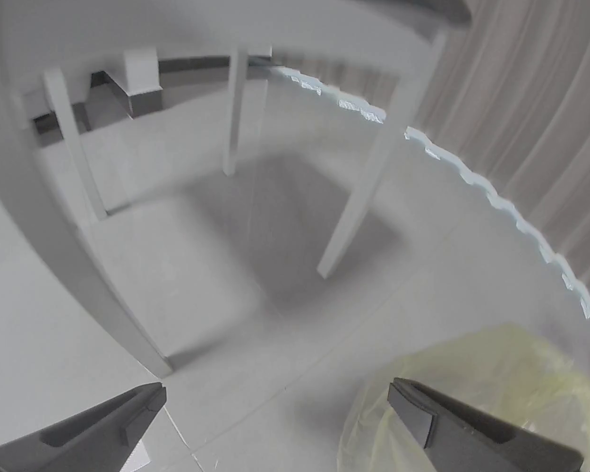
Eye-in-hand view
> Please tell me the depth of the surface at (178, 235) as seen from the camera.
18.1 in
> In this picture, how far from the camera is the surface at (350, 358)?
14.6 in
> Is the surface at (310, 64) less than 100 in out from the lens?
Yep
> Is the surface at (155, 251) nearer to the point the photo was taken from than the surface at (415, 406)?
Nope
